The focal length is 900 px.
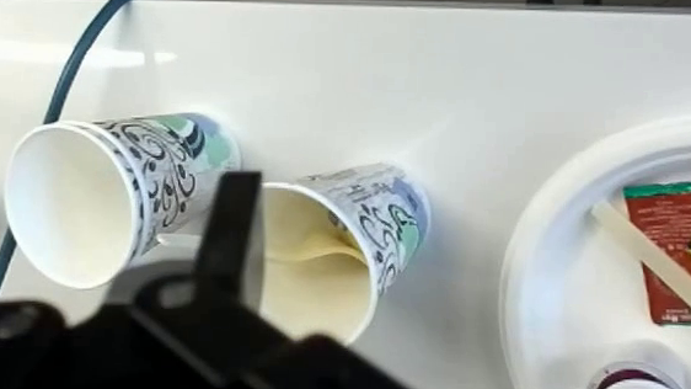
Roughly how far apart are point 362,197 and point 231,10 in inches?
6.69

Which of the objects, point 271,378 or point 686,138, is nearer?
point 271,378

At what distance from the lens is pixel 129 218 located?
1.587 feet

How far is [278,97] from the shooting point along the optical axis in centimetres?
54.6

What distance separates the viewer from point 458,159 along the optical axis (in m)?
0.506

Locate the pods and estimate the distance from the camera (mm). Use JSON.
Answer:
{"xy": [635, 382], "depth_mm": 438}

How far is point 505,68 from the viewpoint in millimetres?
482

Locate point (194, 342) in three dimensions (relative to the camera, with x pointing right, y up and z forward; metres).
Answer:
(-0.018, -0.017, 0.108)

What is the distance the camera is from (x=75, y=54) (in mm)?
565

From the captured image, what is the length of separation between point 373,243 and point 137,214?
123mm

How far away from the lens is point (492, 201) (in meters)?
0.504

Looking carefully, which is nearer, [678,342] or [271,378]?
[271,378]

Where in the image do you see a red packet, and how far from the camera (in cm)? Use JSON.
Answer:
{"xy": [675, 245], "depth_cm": 45.7}

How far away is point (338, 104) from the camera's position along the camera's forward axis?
1.738ft

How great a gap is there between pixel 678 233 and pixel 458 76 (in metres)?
0.139

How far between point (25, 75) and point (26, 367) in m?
0.571

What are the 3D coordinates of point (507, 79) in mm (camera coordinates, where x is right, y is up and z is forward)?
(87, 62, 483)

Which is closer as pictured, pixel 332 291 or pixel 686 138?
pixel 686 138

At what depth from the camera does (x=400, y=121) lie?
51.6 cm
